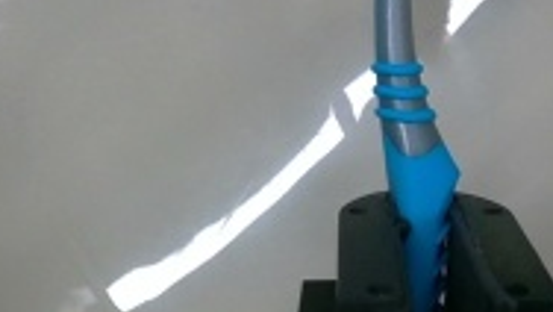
- Seen from the camera, which is farther off, the toothbrush seen at [401, 116] or the spot at pixel [207, 16]?
- The spot at pixel [207, 16] is deeper.
- How far into the scene is the spot at pixel [151, 266], counting from the camera?
- Its depth is about 14.6 cm.
- How far away from the viewer does the spot at pixel [122, 181] sit?
- Somewhere near 15.0 cm.
- At what distance from the camera does the spot at pixel [80, 10] appear?
- I'd say 15.7 cm.
- How much distance separates the camera from the spot at pixel [1, 54]?
- It's roughly 16.0 cm from the lens.
- How far off is the spot at pixel [233, 119] from whoever took this picture?
- Maybe 14.6 cm.
- I want to know how far the spot at pixel [366, 78] is from the camera.
- The spot at pixel [366, 78] sits about 14.2 cm away.
